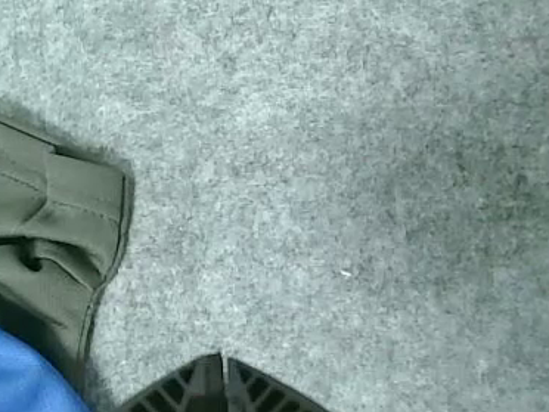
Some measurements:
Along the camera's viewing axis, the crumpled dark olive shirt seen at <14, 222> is 0.22 m out.
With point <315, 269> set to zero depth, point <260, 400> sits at -0.11 m.
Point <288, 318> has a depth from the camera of 0.22 m.
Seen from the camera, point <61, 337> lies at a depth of 0.22 m.
